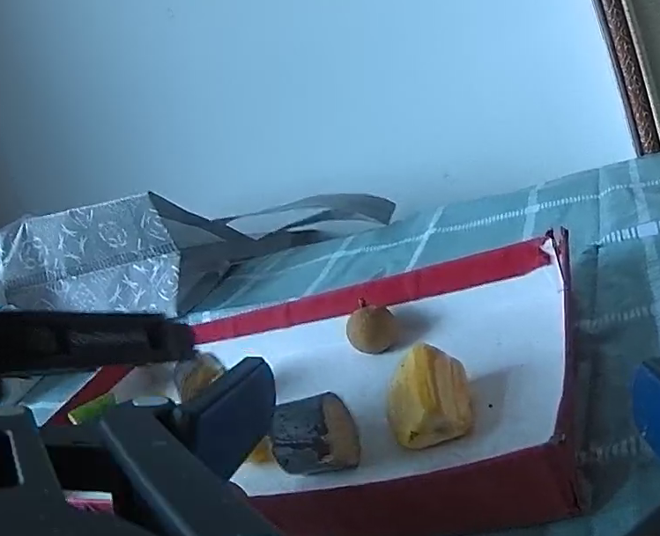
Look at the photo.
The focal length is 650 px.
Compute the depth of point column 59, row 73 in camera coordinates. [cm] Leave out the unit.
92.9
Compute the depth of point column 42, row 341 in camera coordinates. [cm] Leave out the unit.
20.8
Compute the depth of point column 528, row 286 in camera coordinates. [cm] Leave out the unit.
36.6
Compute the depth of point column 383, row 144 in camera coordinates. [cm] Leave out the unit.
78.6
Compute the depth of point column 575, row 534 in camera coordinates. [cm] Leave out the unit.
19.8
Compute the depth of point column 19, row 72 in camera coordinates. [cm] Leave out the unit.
95.7
